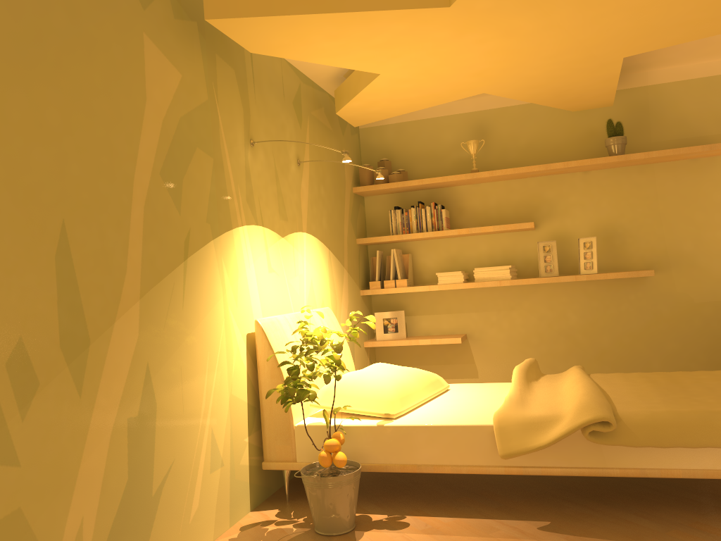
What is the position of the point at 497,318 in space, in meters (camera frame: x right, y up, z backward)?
(1.06, -0.37, -4.82)

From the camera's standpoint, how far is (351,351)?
4.52m

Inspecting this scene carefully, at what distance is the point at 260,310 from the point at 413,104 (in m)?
1.75

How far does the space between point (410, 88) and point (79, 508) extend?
2.78 meters

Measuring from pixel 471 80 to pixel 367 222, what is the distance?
1764 mm

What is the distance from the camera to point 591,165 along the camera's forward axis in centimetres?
439

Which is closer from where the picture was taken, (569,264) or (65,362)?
(65,362)

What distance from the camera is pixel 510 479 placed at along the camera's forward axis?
3114 mm

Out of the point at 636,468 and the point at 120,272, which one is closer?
the point at 120,272

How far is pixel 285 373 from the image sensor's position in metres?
3.00

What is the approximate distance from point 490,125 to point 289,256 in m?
2.15

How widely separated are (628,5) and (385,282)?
261cm

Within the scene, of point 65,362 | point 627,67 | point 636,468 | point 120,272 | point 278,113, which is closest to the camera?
point 65,362

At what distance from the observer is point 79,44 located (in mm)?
2062

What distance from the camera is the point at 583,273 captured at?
445cm

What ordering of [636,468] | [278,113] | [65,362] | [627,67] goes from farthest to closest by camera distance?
[627,67] > [278,113] > [636,468] > [65,362]

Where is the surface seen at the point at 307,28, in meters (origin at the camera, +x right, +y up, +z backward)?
(-0.23, 1.05, -2.72)

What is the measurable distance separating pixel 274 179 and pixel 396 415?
1.45 meters

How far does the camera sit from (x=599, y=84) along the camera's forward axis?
12.7ft

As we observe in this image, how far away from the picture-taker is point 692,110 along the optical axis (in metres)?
4.41

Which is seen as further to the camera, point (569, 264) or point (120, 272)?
point (569, 264)

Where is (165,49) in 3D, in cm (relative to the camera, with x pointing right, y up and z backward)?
(-79, 90, -254)

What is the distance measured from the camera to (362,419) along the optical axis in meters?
2.96
